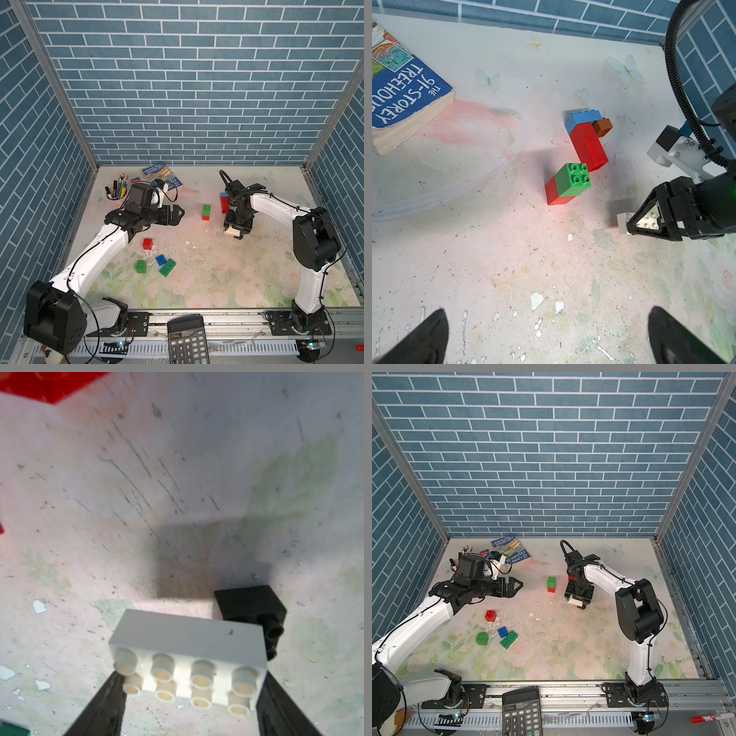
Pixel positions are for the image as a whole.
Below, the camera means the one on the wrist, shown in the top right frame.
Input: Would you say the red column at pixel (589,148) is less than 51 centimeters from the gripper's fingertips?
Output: yes
